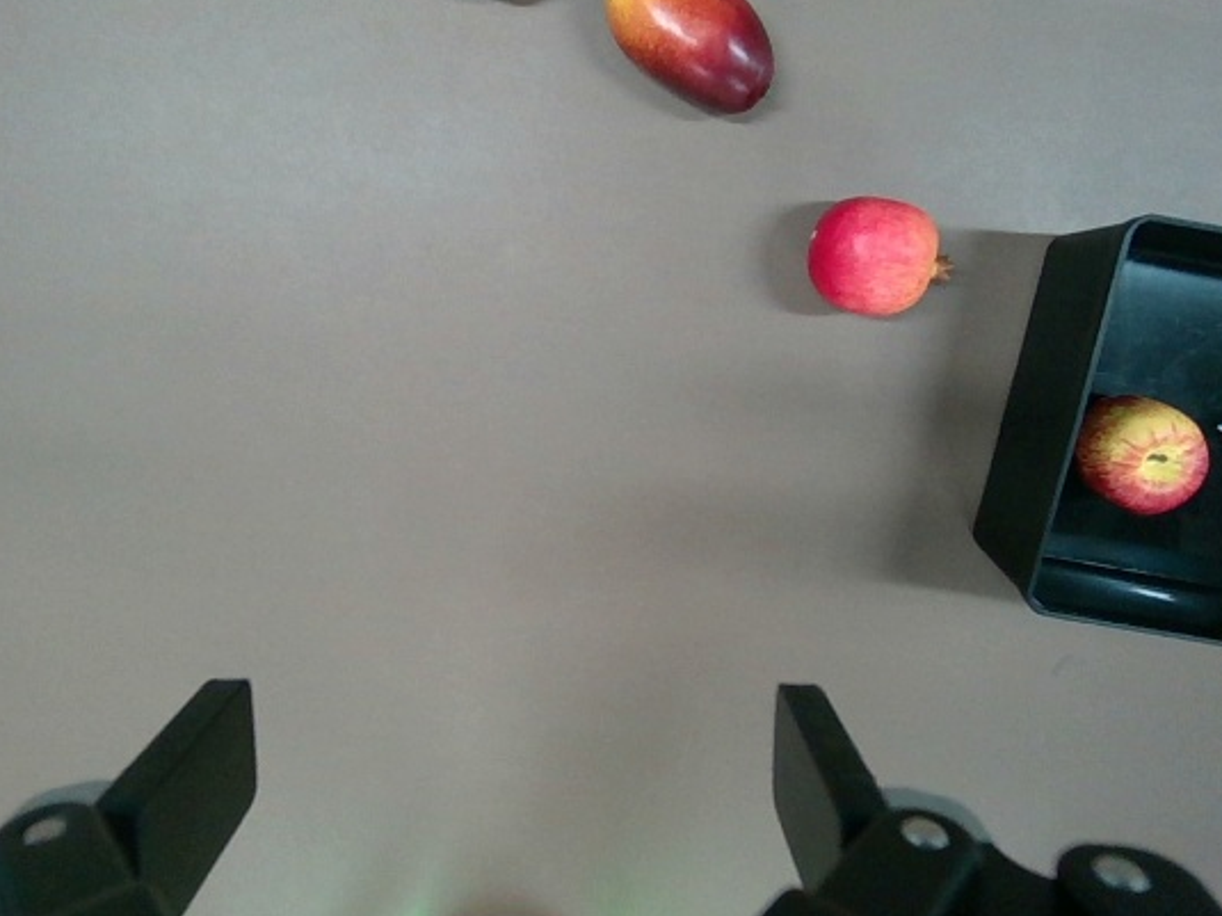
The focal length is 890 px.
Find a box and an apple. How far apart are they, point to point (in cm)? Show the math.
Box: pixel (1159, 307), depth ≈ 59.7 cm
Apple: pixel (1143, 455), depth ≈ 54.5 cm
Gap in the image plane ≈ 10.7 cm
Depth gap = 59.7 − 54.5 = 5.2 cm
Straight-line distance = √(gap in the image plane² + depth gap²) = √(10.7² + 5.2²) = 11.9 cm
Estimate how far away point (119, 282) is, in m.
0.615
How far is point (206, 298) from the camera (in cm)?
61.6
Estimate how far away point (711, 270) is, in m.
0.602
